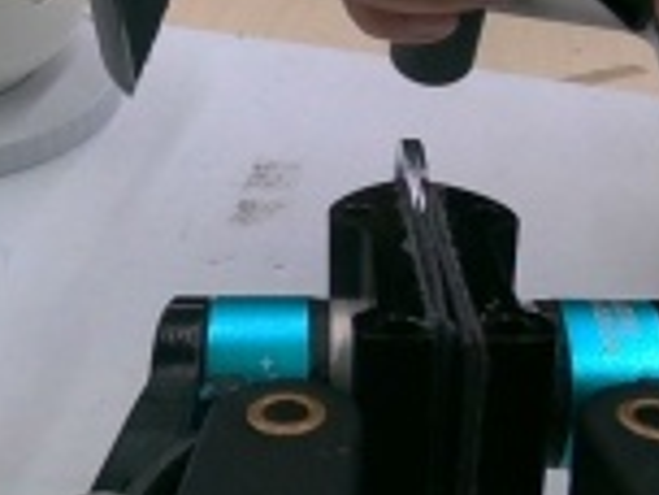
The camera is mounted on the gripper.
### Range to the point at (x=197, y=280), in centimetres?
about 37.9 centimetres

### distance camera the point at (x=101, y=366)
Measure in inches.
about 13.3 inches

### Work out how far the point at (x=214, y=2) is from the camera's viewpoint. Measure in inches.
about 23.6 inches

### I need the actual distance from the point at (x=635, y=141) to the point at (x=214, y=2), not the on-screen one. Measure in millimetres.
about 275 millimetres

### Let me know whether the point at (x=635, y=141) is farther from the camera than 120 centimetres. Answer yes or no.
no

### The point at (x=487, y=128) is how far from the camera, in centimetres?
about 49.6 centimetres

